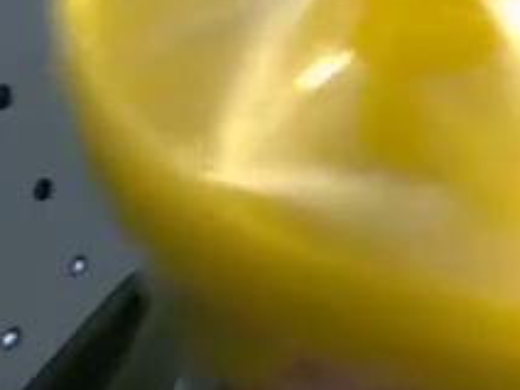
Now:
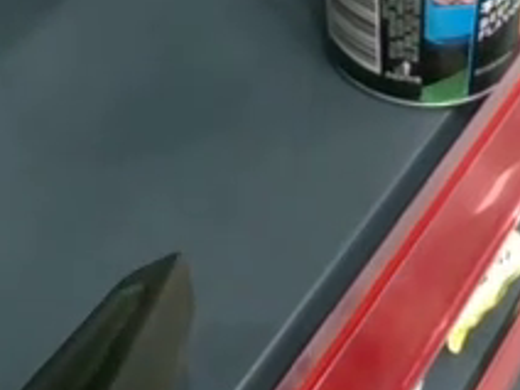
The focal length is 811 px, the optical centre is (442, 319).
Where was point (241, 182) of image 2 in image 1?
out of view
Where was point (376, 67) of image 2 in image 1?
out of view
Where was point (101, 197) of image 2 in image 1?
out of view
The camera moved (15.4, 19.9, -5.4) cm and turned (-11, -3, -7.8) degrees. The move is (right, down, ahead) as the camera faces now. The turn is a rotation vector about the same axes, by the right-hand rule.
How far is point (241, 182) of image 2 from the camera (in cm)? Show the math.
In image 1: out of view, so can't triangulate
Estimated depth ≈ 24.1 cm
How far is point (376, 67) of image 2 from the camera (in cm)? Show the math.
In image 1: out of view, so can't triangulate
Estimated depth ≈ 25.0 cm
